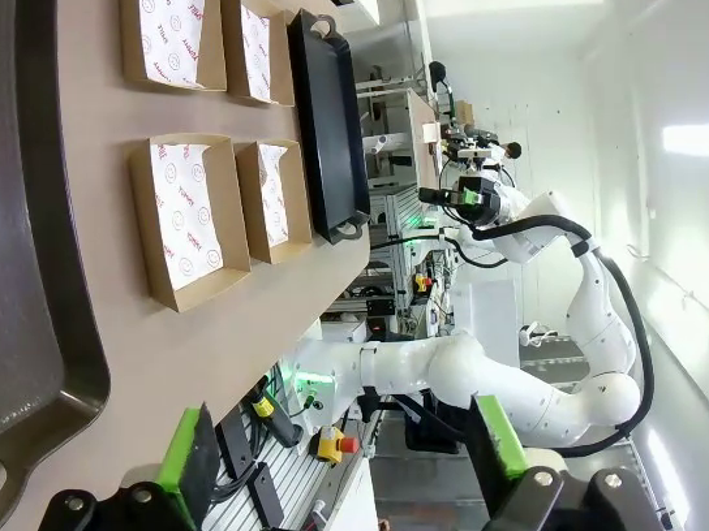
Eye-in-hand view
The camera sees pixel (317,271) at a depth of 74.4 cm.
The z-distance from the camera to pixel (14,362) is 23.2 cm.
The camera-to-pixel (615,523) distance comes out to 7.5 cm.
